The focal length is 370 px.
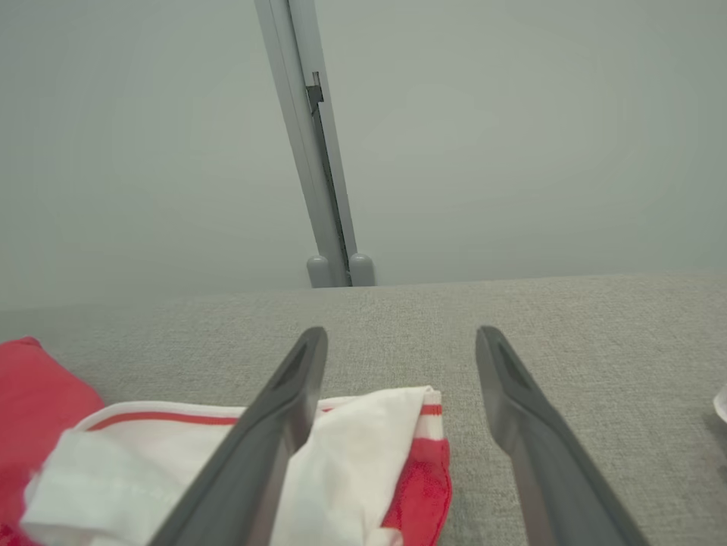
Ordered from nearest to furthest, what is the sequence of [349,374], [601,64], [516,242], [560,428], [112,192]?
[560,428] < [349,374] < [601,64] < [516,242] < [112,192]

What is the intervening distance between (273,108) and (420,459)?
0.530 m

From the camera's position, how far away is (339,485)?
0.113 meters

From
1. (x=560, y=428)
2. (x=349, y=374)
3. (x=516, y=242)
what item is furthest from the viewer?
(x=516, y=242)

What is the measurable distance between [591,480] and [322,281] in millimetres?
627

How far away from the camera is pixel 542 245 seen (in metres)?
0.584

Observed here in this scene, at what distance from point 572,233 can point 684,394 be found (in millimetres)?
445

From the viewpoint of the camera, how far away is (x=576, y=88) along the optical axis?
467mm

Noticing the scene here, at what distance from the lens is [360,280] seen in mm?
662

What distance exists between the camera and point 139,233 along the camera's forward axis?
681mm

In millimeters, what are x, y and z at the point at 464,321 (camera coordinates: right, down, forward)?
(69, 34, 252)

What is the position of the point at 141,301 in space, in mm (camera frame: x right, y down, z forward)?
(-202, 27, 354)

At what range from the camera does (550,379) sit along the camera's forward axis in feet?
0.628

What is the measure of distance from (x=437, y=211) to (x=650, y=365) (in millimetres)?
421

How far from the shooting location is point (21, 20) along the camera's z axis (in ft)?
1.723

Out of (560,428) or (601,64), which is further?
(601,64)

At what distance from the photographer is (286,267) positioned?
2.232 feet

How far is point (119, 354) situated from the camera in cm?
27.2

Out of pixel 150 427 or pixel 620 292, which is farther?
pixel 620 292

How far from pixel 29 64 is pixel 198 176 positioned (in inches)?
10.18

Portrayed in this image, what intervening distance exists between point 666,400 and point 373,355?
0.519ft

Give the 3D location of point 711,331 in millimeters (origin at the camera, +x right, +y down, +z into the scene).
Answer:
(216, 35, 210)
